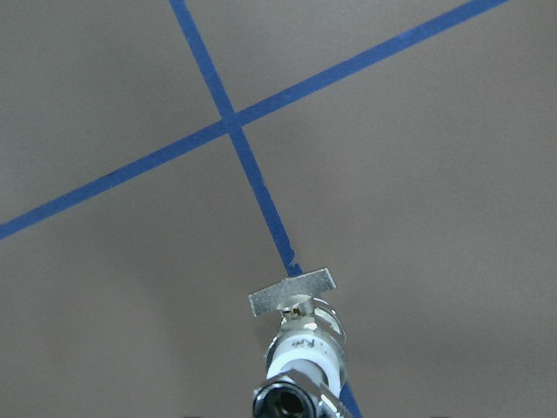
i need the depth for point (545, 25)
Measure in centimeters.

25.9 cm

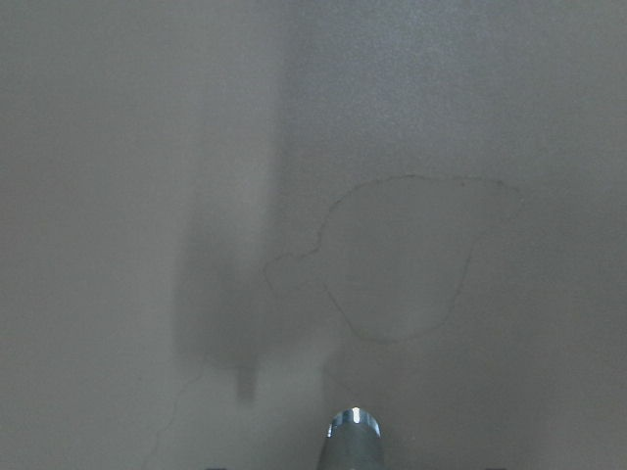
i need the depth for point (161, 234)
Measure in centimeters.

19.5 cm

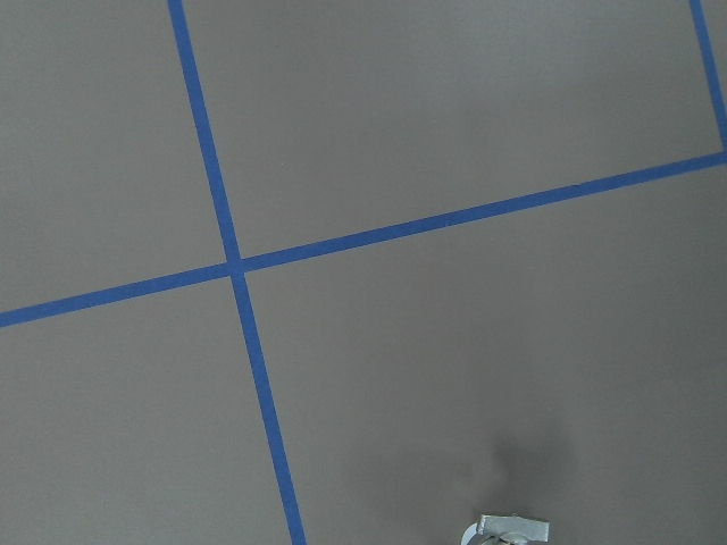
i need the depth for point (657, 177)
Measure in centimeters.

42.2 cm

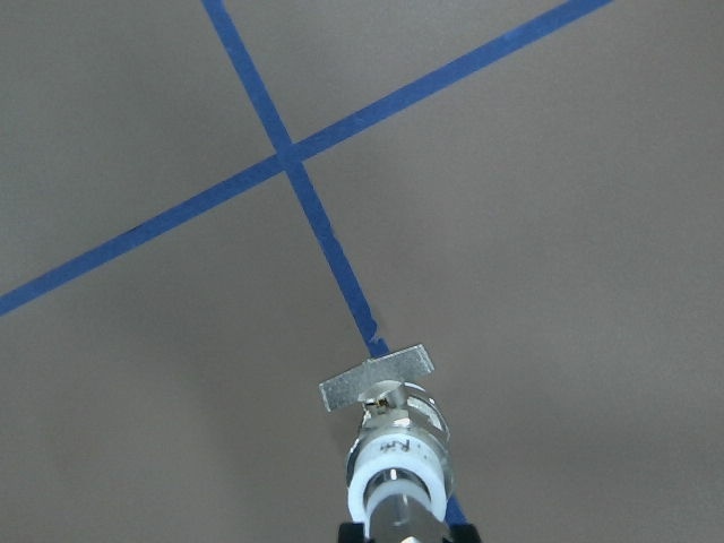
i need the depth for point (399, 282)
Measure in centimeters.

27.0 cm

